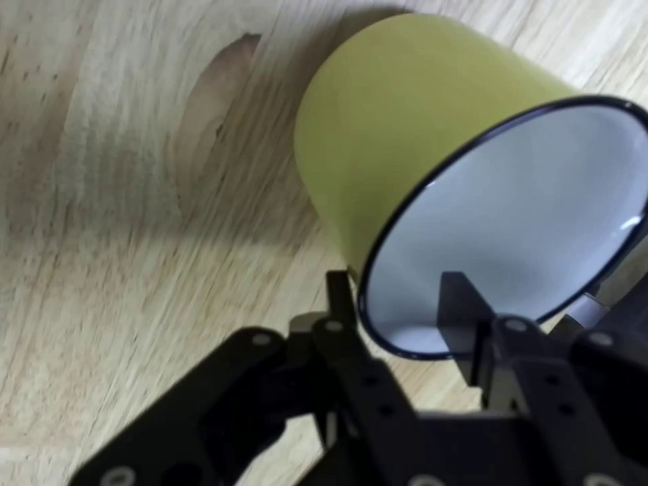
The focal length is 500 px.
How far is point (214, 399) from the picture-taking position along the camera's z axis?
9.7cm

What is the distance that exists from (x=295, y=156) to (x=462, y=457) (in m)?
0.141

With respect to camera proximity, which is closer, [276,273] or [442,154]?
[442,154]

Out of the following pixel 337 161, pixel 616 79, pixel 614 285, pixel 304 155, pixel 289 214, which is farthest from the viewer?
pixel 614 285

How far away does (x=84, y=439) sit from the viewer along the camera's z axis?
0.251 metres

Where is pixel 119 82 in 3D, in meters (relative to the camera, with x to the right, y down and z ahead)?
(-0.069, -0.054, 0.166)

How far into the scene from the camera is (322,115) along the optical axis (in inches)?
6.72

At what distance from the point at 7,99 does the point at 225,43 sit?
0.073 metres

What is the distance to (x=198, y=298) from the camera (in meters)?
0.227

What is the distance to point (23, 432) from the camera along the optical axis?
23.4 cm

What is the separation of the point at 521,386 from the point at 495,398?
2.1cm

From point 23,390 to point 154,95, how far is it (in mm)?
150

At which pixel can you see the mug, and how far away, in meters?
[407, 100], 0.141 meters

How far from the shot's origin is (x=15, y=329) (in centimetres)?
20.3

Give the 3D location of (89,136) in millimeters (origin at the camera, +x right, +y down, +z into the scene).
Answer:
(-82, -38, 172)

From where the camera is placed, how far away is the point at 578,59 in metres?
0.232

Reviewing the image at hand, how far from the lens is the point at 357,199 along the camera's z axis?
5.63 inches

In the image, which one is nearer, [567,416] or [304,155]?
[567,416]
